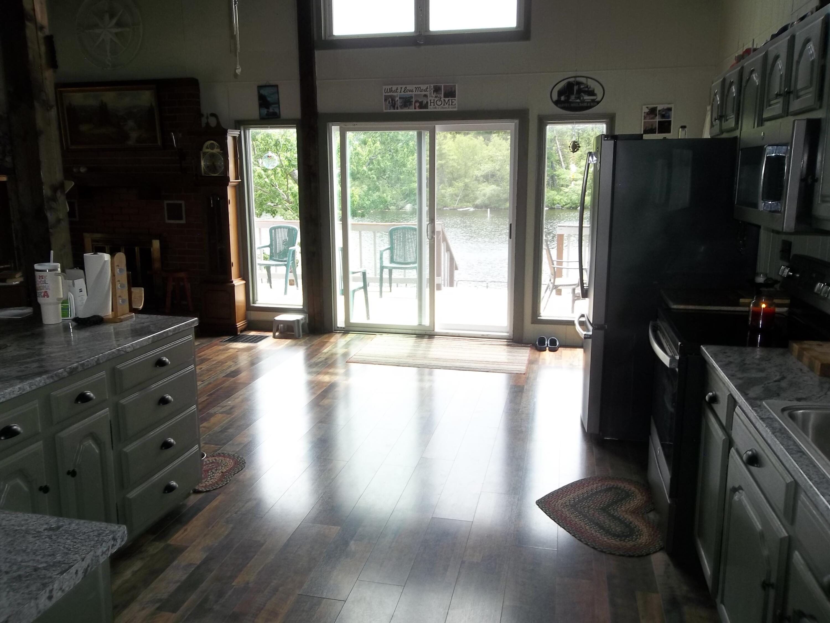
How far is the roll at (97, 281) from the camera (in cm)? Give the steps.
Endpoints: (99, 252), (95, 315)
Physical size ≈ 30.1 cm
Apparent size = √((99 − 95)² + (315 − 252)²) = 63 px
Focal length ≈ 650 px
Distance = focal length × physical size ÷ apparent size = 650 × 30.1 ÷ 63 = 310.6 cm
